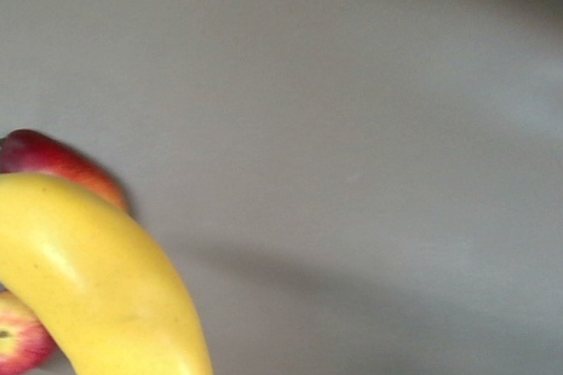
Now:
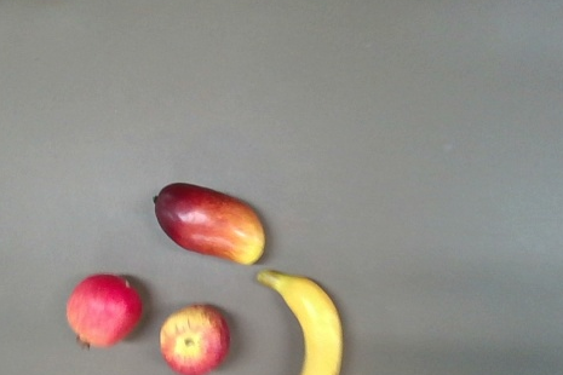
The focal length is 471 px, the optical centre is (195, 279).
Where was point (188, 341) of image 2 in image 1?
[2, 333]
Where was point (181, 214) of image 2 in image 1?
[26, 170]
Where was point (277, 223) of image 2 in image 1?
[148, 212]
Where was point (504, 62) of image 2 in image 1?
[426, 101]
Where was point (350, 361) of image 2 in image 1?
out of view
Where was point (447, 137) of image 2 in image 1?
[352, 165]
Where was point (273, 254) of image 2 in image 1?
hidden
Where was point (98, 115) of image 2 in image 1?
out of view
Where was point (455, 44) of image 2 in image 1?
[386, 64]
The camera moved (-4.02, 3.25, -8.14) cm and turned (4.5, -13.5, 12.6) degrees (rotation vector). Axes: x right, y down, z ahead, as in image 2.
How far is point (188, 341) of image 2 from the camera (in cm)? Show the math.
Match in image 1: (2, 333)
Lens distortion: small
Without the rotation = (2, 333) rotated by (-4.5, 13.5, -12.6) degrees = (139, 394)
Shift in y = 394 - 341 = 53 px
Pixels from centre = 394 - 279 = 115 px
Depth = (focal length * move down - pixels from centre * move ahead) / shift = (471 * 3.25 - 115 * (-8.14)) / 53 = (1530.75 - (-936.1)) / 53 = 2466.85 / 53 = 46.5 cm
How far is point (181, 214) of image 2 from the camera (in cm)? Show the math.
Match in image 1: (26, 170)
Lens distortion: small
Without the rotation = (26, 170) rotated by (-4.5, 13.5, -12.6) degrees = (130, 238)
Shift in x = 130 - 181 = -51 px
Pixels from centre = 130 - 195 = -65 px
Depth = (focal length * move right - pixels from centre * move ahead) / shift = (471 * (-4.02) - (-65) * (-8.14)) / (-51) = (-1893.42 - 529.1) / (-51) = -2422.52 / (-51) = 47.5 cm
